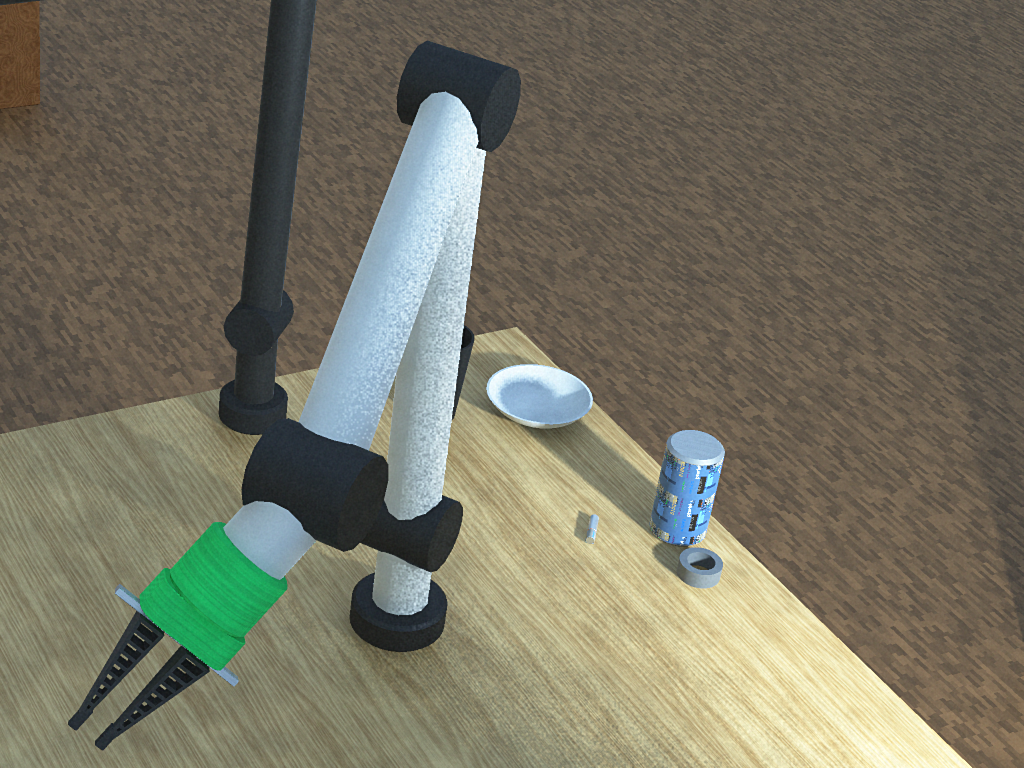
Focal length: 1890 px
What is the distance between the camera and the bowl at x=539, y=395? Report lengths in m. Leave out the unit. -> 2.37
Camera-to-point at x=533, y=402 range? Report lengths in m. Leave out the unit. -> 2.35
I'm wondering how far the point at x=806, y=274 is from the battery at x=592, y=529. Report lengths in m. Leave out the unit. -> 2.61
Do you think the point at x=708, y=689 or the point at x=995, y=206 is closer to the camera? -> point at x=708, y=689
Distance of the bowl at x=539, y=395 relative to the can at x=686, y=487? Report lengths in m. Leave out the unit. -> 0.33
The can at x=686, y=487 — depth? Report lengths in m. Leave out the unit. -> 2.10
I need to know which of the battery at x=592, y=529 and the point at x=478, y=97 is farther from the camera. -> battery at x=592, y=529
